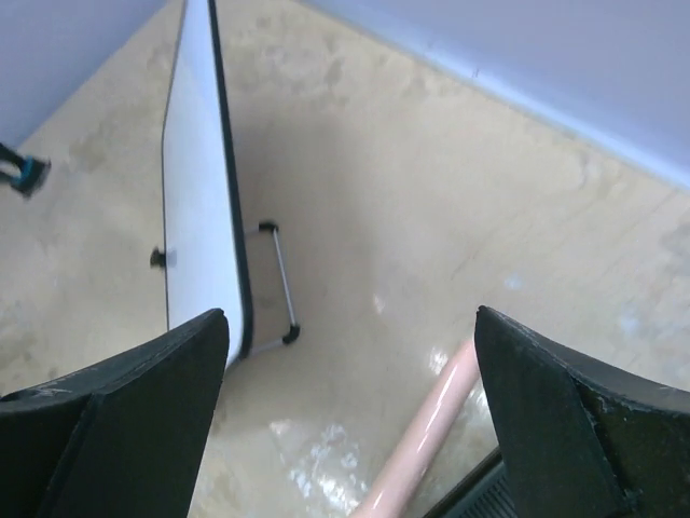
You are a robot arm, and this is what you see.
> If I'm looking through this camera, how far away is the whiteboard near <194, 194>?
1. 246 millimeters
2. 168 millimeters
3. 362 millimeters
3.
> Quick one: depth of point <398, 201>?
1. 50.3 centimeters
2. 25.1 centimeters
1.
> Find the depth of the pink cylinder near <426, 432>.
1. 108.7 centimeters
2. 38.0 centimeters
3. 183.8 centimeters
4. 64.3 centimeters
2.
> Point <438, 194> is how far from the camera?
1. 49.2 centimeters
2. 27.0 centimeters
1.
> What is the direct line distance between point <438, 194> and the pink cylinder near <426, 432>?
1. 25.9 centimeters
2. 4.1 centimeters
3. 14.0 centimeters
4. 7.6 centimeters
1.
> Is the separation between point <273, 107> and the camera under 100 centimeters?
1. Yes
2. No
1.
